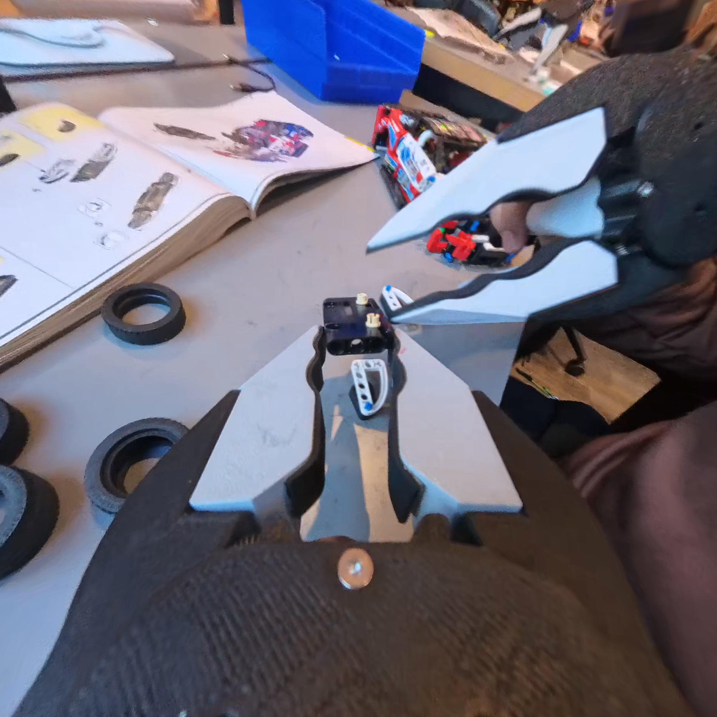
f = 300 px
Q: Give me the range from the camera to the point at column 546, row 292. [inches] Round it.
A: 5 in
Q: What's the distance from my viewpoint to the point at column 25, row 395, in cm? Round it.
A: 16 cm
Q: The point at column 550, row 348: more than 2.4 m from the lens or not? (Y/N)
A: N
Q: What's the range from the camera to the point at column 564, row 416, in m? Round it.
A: 0.34 m
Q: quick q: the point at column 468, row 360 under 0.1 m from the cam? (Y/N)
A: N
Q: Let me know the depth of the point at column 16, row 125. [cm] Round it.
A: 24 cm
